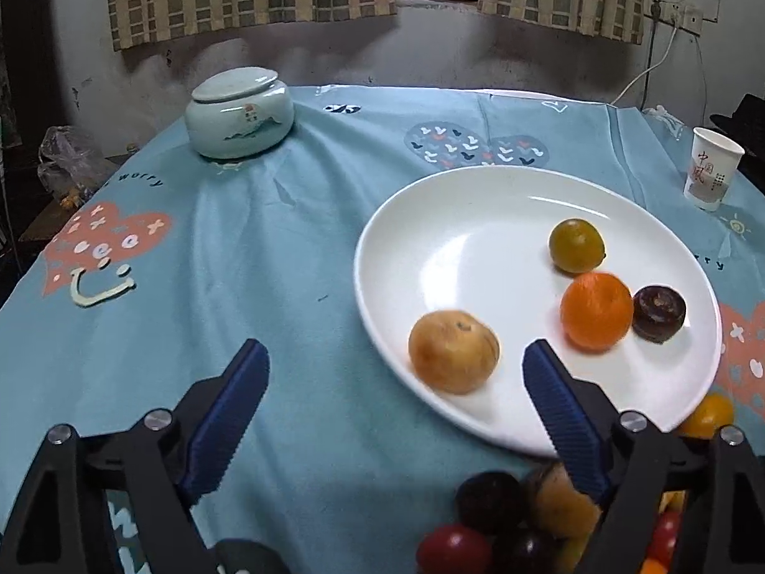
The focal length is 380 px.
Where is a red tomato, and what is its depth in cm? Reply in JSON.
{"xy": [454, 554], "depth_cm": 11.1}
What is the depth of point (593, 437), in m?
0.068
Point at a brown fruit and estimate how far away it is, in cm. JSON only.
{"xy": [454, 352], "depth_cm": 17.2}
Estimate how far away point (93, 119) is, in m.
1.037
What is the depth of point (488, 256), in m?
0.279
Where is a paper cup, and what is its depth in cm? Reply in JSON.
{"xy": [717, 155], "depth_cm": 30.3}
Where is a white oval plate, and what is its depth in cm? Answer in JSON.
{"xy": [458, 239], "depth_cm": 29.1}
